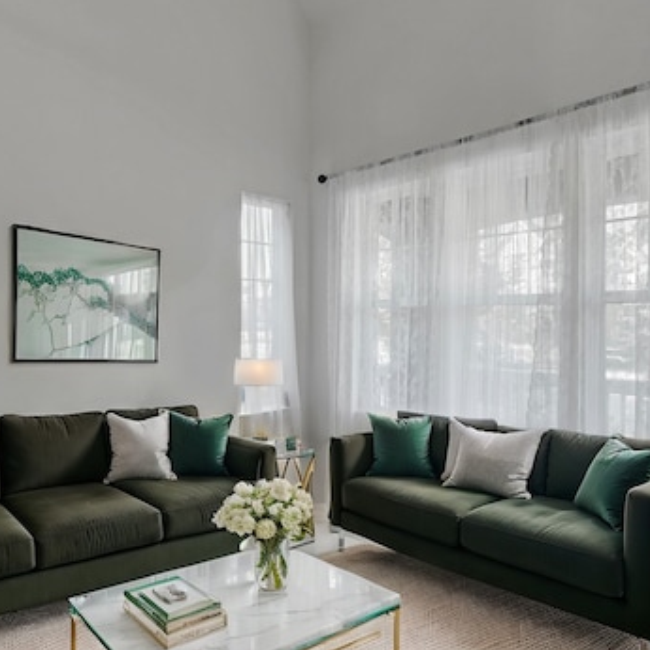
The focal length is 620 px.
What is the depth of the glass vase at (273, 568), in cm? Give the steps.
Edge pixels: (273, 536), (273, 593)
Physical size ~ 21.1 cm
Apparent size = 593 - 536 = 57 px
Distance from the camera = focal length * physical size / apparent size = 620 * 21.1 / 57 = 229.5 cm
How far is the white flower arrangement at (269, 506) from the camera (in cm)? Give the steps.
Edge pixels: (212, 516), (313, 518)
Physical size ~ 37.0 cm
Apparent size = sqrt((313 - 212)**2 + (518 - 516)**2) = 101 px
Distance from the camera = focal length * physical size / apparent size = 620 * 37.0 / 101 = 227.1 cm
